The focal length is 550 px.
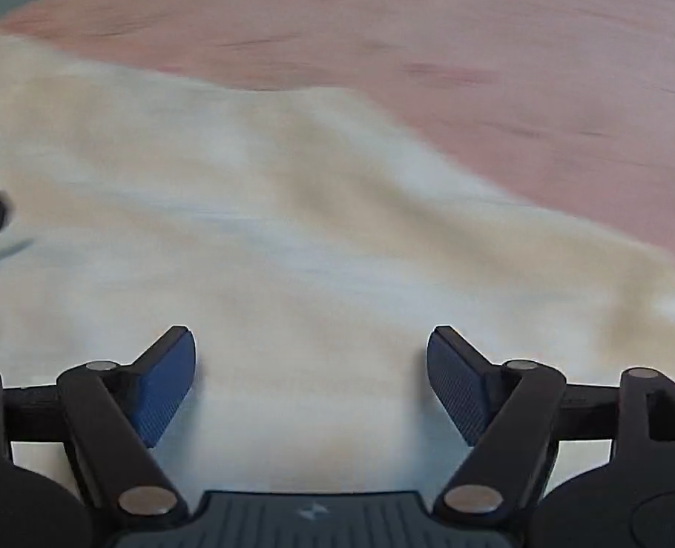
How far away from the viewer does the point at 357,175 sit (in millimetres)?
240

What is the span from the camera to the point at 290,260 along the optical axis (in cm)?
21.4

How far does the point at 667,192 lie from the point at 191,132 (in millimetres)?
241

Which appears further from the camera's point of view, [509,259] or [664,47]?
[664,47]

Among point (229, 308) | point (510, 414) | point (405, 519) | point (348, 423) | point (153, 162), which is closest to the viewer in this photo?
point (405, 519)

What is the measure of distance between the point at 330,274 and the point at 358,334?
3.1cm

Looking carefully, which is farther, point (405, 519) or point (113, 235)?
point (113, 235)

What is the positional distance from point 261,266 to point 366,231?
1.73 inches

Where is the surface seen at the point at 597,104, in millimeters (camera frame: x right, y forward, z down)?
(152, 285, -94)

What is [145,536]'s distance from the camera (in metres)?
0.053

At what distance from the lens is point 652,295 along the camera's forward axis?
18.6cm

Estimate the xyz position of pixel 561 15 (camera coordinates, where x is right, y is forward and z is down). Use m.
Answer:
(0.181, 0.379, -0.200)

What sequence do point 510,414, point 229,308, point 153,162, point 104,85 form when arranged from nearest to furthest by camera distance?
1. point 510,414
2. point 229,308
3. point 153,162
4. point 104,85

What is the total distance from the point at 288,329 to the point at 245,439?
4.4 centimetres

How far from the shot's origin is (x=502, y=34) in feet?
1.155

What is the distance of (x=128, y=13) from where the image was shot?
0.403 meters

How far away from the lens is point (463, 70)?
0.316 m

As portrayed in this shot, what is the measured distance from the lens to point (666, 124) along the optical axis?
270 millimetres

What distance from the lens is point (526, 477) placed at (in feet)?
0.214

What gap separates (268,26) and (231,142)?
0.156 m

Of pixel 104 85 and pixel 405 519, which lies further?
pixel 104 85

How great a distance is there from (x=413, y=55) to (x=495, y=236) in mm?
172

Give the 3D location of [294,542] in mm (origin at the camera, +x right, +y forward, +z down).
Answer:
(-4, 54, 29)
